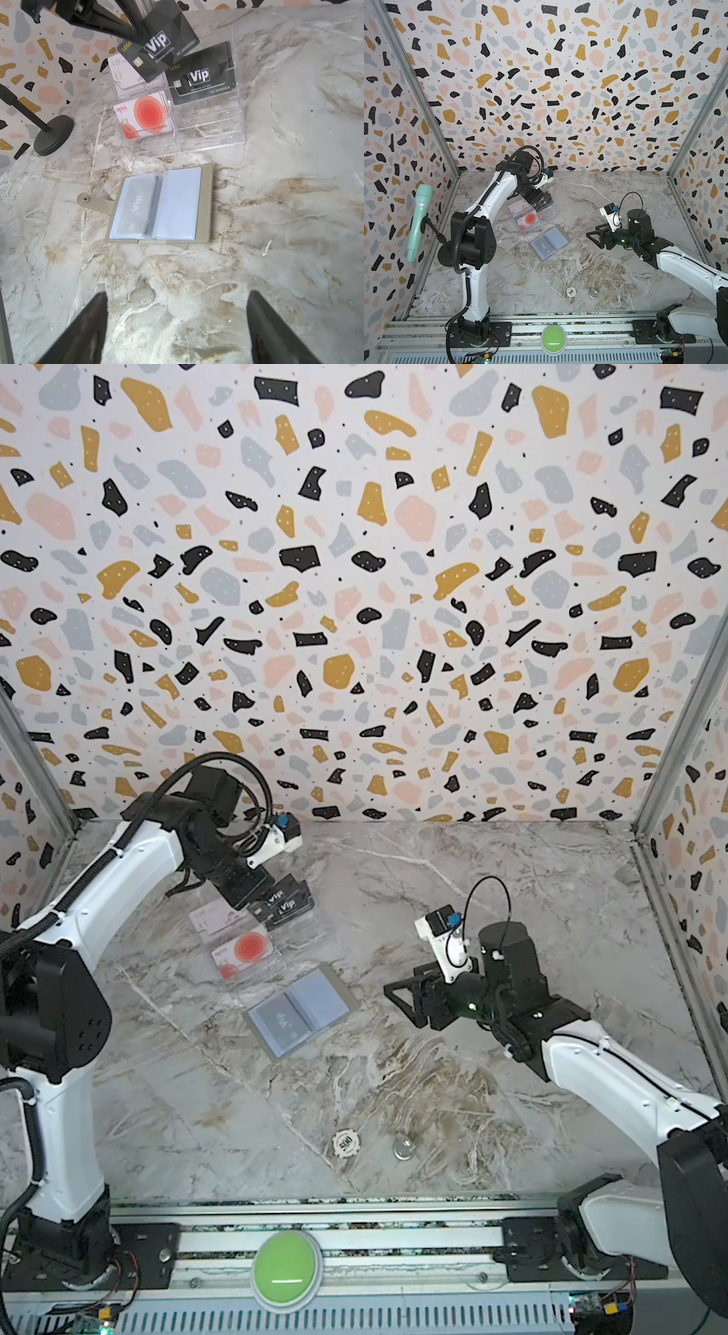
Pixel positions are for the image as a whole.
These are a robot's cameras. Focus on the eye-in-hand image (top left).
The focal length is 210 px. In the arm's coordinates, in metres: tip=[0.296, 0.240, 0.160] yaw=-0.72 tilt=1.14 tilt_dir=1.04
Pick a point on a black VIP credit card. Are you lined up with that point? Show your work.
Black VIP credit card: at (163, 42)
Where the gripper would land, going straight down: (235, 329)
Offset right in the image ≈ -0.014 m
Offset up in the image ≈ 0.237 m
Image right, in the arm's axes = (cos(yaw), sin(yaw)) = (cos(-0.72), sin(-0.72)) = (0.752, -0.659)
Image up, in the arm's axes = (-sin(yaw), cos(yaw)) = (0.659, 0.752)
Move = offset right · image right + offset up · image up = -0.014 · (0.752, -0.659) + 0.237 · (0.659, 0.752) = (0.146, 0.187) m
Goal = tip + move = (0.296, 0.240) + (0.146, 0.187) = (0.442, 0.427) m
Distance to move = √(0.146² + 0.187²) = 0.237 m
Lined up (within 0.02 m)? 0.237 ≥ 0.02, so no
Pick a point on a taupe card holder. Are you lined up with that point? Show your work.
Taupe card holder: at (206, 203)
Where the gripper would land, going straight down: (235, 329)
Offset right in the image ≈ -0.013 m
Offset up in the image ≈ 0.121 m
Image right, in the arm's axes = (cos(yaw), sin(yaw)) = (cos(-0.72), sin(-0.72)) = (0.752, -0.659)
Image up, in the arm's axes = (-sin(yaw), cos(yaw)) = (0.659, 0.752)
Move = offset right · image right + offset up · image up = -0.013 · (0.752, -0.659) + 0.121 · (0.659, 0.752) = (0.070, 0.100) m
Goal = tip + move = (0.296, 0.240) + (0.070, 0.100) = (0.366, 0.340) m
Distance to move = √(0.070² + 0.100²) = 0.122 m
Lined up (within 0.02 m)? 0.122 ≥ 0.02, so no
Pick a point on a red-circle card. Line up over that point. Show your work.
Red-circle card: at (145, 115)
Where the gripper would land, going straight down: (235, 329)
Offset right in the image ≈ -0.088 m
Offset up in the image ≈ 0.262 m
Image right, in the arm's axes = (cos(yaw), sin(yaw)) = (cos(-0.72), sin(-0.72)) = (0.752, -0.659)
Image up, in the arm's axes = (-sin(yaw), cos(yaw)) = (0.659, 0.752)
Move = offset right · image right + offset up · image up = -0.088 · (0.752, -0.659) + 0.262 · (0.659, 0.752) = (0.106, 0.255) m
Goal = tip + move = (0.296, 0.240) + (0.106, 0.255) = (0.402, 0.495) m
Distance to move = √(0.106² + 0.255²) = 0.276 m
Lined up before the move (within 0.02 m)? 0.276 ≥ 0.02, so no
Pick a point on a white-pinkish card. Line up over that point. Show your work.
White-pinkish card: at (121, 75)
Where the gripper would land, going straight down: (235, 329)
Offset right in the image ≈ -0.112 m
Offset up in the image ≈ 0.316 m
Image right, in the arm's axes = (cos(yaw), sin(yaw)) = (cos(-0.72), sin(-0.72)) = (0.752, -0.659)
Image up, in the arm's axes = (-sin(yaw), cos(yaw)) = (0.659, 0.752)
Move = offset right · image right + offset up · image up = -0.112 · (0.752, -0.659) + 0.316 · (0.659, 0.752) = (0.124, 0.311) m
Goal = tip + move = (0.296, 0.240) + (0.124, 0.311) = (0.420, 0.551) m
Distance to move = √(0.124² + 0.311²) = 0.335 m
Lined up before the move (within 0.02 m)? 0.335 ≥ 0.02, so no
